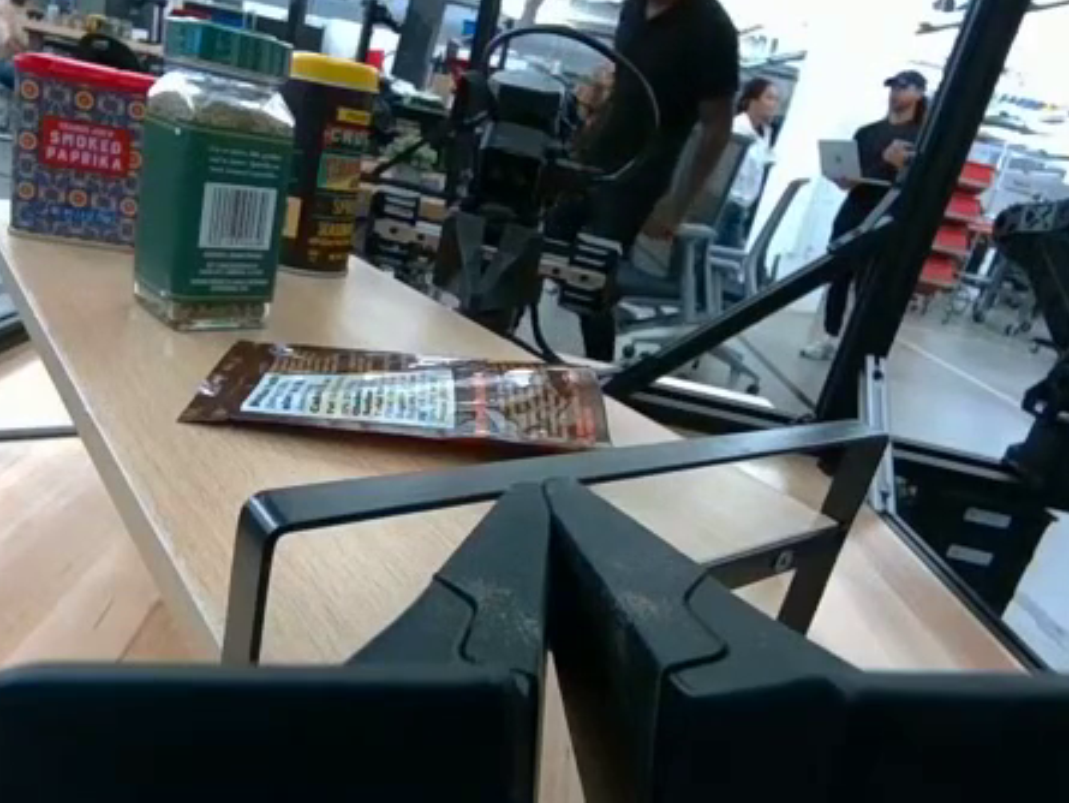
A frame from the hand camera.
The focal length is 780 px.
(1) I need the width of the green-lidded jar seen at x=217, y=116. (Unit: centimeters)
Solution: 5.5 centimetres
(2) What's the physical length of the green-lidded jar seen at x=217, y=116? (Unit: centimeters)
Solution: 10.6 centimetres
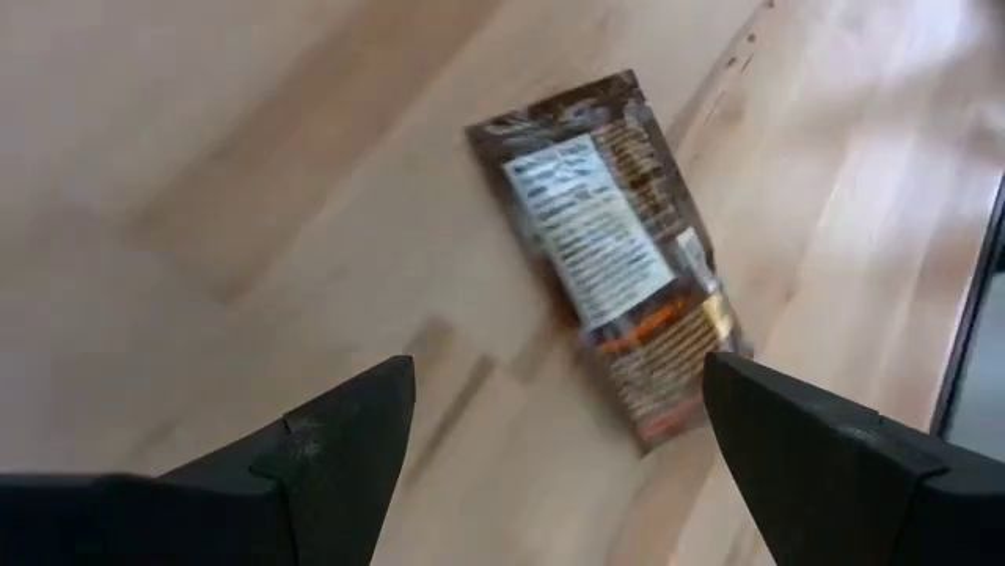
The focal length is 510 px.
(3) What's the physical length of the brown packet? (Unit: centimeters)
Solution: 12.9 centimetres
